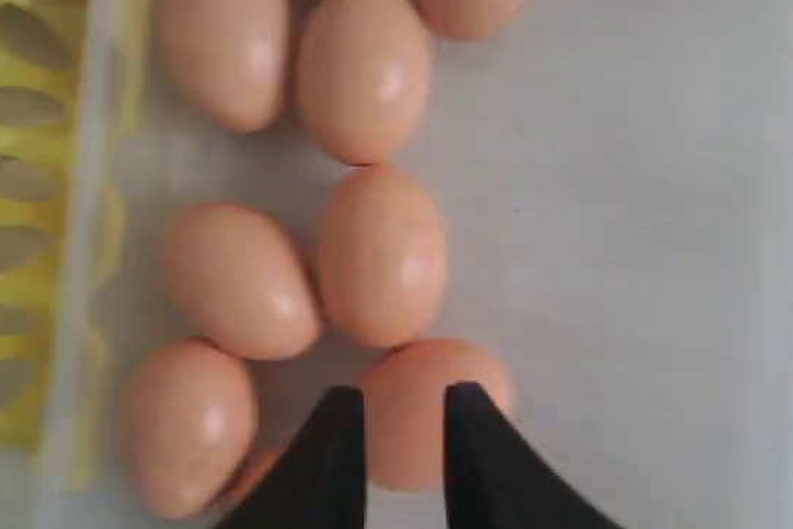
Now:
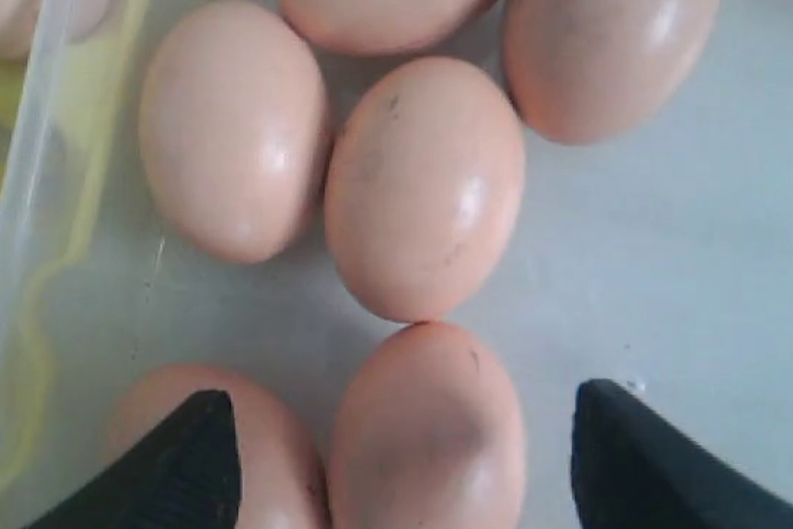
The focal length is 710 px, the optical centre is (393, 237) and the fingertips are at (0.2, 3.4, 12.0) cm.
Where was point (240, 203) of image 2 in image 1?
[237, 88]
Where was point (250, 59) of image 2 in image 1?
out of view
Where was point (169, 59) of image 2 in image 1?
out of view
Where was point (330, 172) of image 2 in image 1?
[297, 67]
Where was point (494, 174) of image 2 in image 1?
[407, 57]
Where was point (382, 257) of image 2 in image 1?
[337, 117]
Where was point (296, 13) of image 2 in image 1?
out of view
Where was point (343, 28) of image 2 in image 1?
out of view
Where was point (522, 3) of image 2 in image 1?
out of view
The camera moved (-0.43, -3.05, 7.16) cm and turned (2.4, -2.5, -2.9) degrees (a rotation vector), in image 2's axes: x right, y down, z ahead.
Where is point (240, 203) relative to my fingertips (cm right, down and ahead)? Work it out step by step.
In image 1: (237, 88)
Lens distortion: small
With the camera's turn undone = (237, 88) rotated by (-2.4, 2.5, 2.9) degrees = (277, 113)
Shift in y = 113 - 203 = -90 px
Pixels from centre = 113 - 237 = -124 px
Depth = (focal length * move down - pixels from centre * move ahead) / shift = (710 * (-3.05) - (-124) * 7.16) / (-90) = (-2165.5 - (-887.84)) / (-90) = -1277.66 / (-90) = 14.2 cm
Right of the camera = (x - centre x) * depth / focal length = (240 - 393) * 14.2 / 710 = -3.1 cm
Down from the camera = (y - centre y) * depth / focal length = (203 - 237) * 14.2 / 710 = -0.7 cm
Offset = (right, down, depth) - fingertips = (-3.1, -0.7, 14.2) - (0.2, 3.4, 12.0) = (-3.3, -4.1, 2.2) cm
Between the fingers? no
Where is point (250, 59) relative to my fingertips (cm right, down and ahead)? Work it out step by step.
In image 1: out of view, so can't triangulate
Estimated depth: about 14.0 cm
Right of the camera = (x - centre x) * depth / focal length = (250 - 393) * 14.0 / 710 = -2.8 cm
Down from the camera = (y - centre y) * depth / focal length = (59 - 237) * 14.0 / 710 = -3.5 cm
Offset = (right, down, depth) - fingertips = (-2.8, -3.5, 14.0) - (0.2, 3.4, 12.0) = (-3.0, -6.9, 2.0) cm
Between the fingers? no
